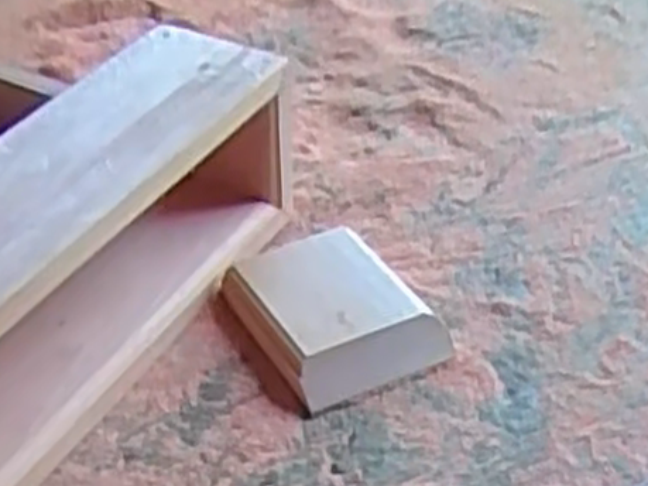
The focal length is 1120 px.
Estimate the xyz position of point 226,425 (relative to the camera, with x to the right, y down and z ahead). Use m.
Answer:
(-0.063, 0.117, 0.710)

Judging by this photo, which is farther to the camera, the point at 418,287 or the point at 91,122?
the point at 418,287

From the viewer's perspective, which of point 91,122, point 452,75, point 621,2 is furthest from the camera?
point 621,2

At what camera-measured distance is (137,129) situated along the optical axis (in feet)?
2.349

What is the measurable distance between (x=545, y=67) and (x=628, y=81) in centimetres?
7.8

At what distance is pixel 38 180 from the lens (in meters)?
0.684

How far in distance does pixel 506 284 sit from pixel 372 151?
0.210 m

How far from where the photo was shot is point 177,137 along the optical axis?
2.324ft

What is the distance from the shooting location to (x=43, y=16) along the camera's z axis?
1.128 metres

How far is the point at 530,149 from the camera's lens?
96.8 centimetres

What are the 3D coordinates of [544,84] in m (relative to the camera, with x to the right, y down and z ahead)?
(0.204, -0.146, 1.048)

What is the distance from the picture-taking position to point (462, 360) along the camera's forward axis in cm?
75.0

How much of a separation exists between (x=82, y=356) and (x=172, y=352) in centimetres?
6.9

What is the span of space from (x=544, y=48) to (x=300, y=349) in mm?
502

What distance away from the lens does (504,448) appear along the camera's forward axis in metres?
0.690

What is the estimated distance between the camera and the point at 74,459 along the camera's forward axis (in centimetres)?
69.0

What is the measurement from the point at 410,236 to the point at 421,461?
0.235 m

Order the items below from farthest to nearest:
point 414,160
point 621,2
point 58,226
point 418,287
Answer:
1. point 621,2
2. point 414,160
3. point 418,287
4. point 58,226

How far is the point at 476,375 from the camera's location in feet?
2.441

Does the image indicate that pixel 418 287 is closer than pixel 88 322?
No

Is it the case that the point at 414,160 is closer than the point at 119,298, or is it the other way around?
the point at 119,298

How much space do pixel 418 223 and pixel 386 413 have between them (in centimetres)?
21.4

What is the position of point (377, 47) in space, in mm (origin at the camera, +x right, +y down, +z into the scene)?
(53, -191, 1116)
